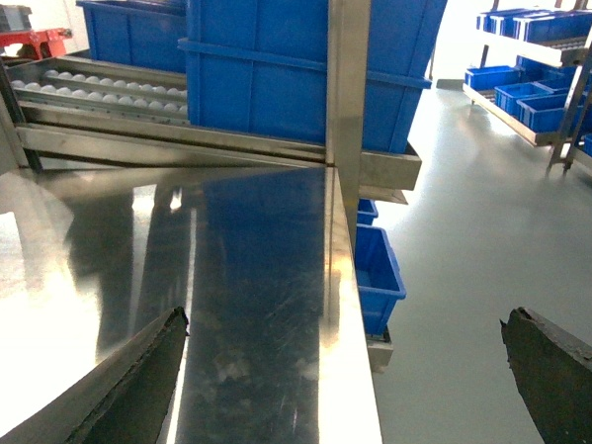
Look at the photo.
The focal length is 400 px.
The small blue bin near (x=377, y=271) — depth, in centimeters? Approx. 131.5 cm
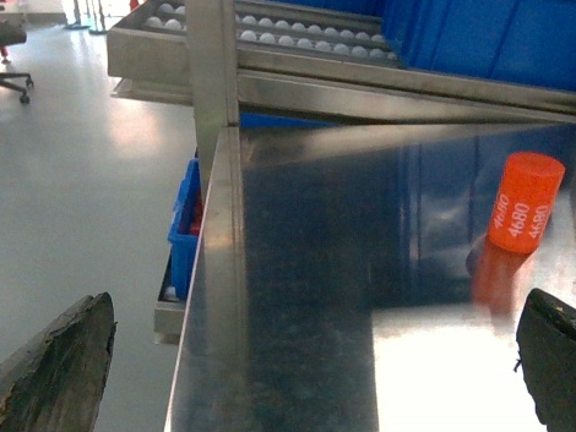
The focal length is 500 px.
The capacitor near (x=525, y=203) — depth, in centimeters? Approx. 43.8 cm
